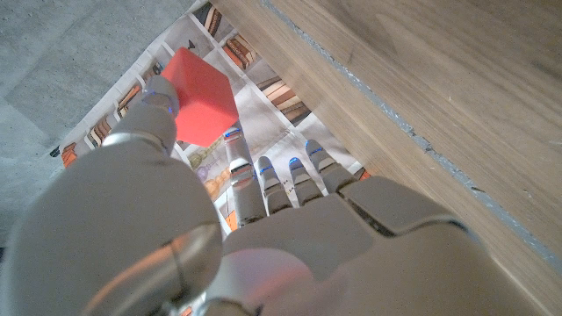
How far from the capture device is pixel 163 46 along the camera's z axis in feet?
2.53

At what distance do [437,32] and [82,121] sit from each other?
1123 mm

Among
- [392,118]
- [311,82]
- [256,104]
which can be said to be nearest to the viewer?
[392,118]

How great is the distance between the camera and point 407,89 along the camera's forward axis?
200mm

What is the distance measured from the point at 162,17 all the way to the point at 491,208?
1.02 metres

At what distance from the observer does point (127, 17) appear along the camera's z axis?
68.6 cm

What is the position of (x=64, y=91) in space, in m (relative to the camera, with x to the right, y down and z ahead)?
(-0.786, -0.241, 0.730)

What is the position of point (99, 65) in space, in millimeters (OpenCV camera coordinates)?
(-660, -333, 734)

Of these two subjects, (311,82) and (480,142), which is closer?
(480,142)

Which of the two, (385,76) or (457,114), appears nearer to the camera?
(457,114)

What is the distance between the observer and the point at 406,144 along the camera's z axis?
0.26m

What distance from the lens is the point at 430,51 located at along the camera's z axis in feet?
0.50

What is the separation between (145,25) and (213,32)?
26.0 cm

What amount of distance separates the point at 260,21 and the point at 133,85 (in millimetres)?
632

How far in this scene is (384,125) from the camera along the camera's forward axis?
27.8cm

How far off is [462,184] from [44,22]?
1.05 meters

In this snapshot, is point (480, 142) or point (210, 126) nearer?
point (210, 126)

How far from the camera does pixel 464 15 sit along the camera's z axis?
0.12m

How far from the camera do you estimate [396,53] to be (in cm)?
18.1

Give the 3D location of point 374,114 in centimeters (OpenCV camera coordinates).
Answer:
(14.1, -6.4, 28.3)

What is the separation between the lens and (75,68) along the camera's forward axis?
70.1 centimetres

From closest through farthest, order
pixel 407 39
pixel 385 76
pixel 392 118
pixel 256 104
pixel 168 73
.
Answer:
1. pixel 168 73
2. pixel 407 39
3. pixel 385 76
4. pixel 392 118
5. pixel 256 104

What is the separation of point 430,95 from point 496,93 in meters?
0.05
